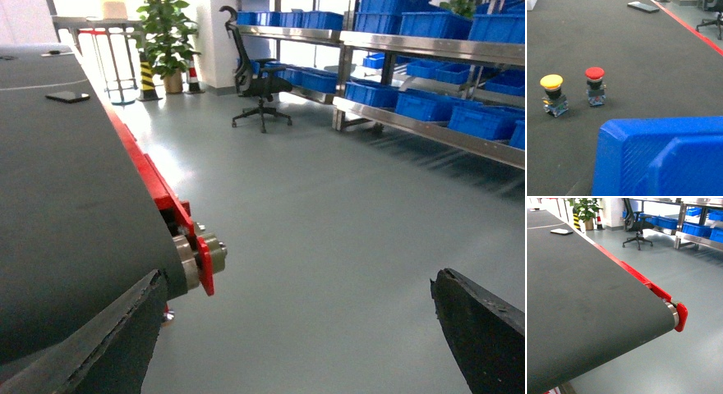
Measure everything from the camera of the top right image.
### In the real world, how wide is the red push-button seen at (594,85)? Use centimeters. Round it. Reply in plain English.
The true width of the red push-button seen at (594,85) is 4 cm.

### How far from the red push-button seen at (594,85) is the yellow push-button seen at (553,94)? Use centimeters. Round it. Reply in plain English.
The straight-line distance between the yellow push-button seen at (553,94) and the red push-button seen at (594,85) is 8 cm.

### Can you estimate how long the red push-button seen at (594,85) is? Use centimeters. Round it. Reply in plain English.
The estimated length of the red push-button seen at (594,85) is 9 cm.

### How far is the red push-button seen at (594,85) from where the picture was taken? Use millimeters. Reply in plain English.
The camera sees the red push-button seen at (594,85) at a depth of 492 mm.

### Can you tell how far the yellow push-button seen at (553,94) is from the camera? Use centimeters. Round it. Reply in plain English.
The camera is separated from the yellow push-button seen at (553,94) by 45 cm.

